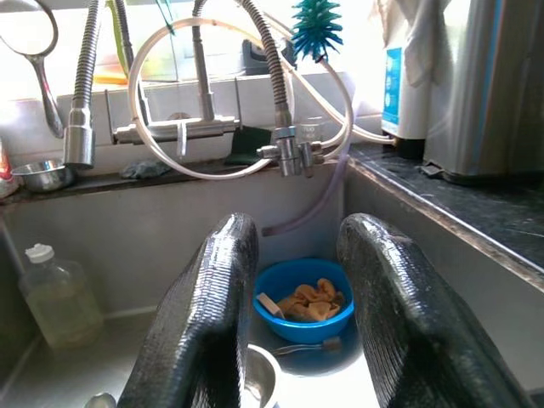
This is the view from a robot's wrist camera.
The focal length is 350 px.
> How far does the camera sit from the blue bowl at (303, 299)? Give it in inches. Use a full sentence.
The distance between the camera and the blue bowl at (303, 299) comes out to 21.3 inches.
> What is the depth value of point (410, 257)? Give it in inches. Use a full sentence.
By my estimate, point (410, 257) is 2.7 inches from the camera.
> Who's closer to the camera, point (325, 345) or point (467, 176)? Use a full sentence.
Depth-wise, of point (325, 345) and point (467, 176), the nearer is point (467, 176).
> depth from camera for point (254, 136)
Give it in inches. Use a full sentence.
The range from the camera to point (254, 136) is 21.6 inches.
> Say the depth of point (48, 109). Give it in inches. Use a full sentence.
The range from the camera to point (48, 109) is 19.7 inches.
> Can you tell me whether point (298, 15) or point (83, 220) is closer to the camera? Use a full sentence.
Measured from the camera, the closer of point (298, 15) and point (83, 220) is point (298, 15).
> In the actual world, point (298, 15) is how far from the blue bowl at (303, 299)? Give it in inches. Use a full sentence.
A string stretched from point (298, 15) to the blue bowl at (303, 299) would measure 15.8 inches.
